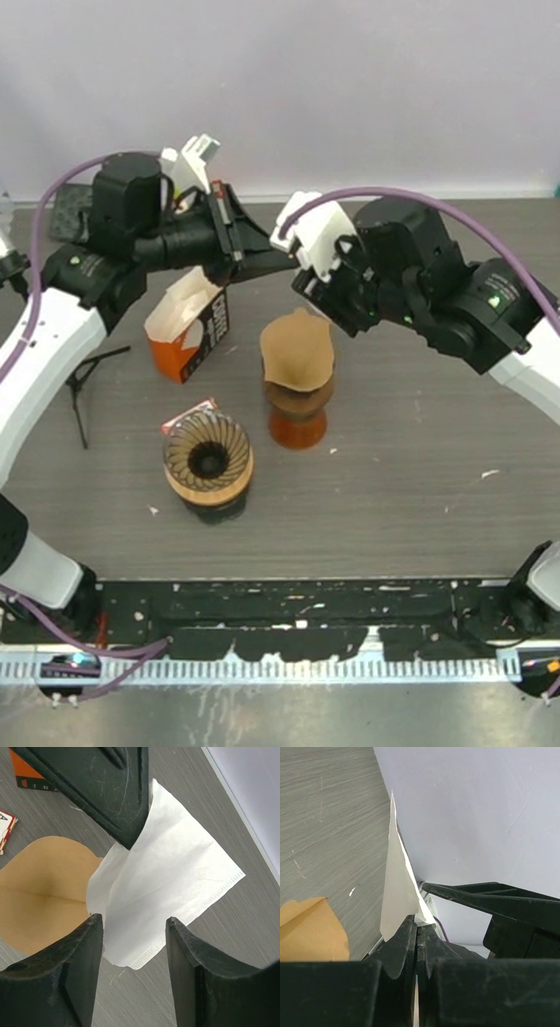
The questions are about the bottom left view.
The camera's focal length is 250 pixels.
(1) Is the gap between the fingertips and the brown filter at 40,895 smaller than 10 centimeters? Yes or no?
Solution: No
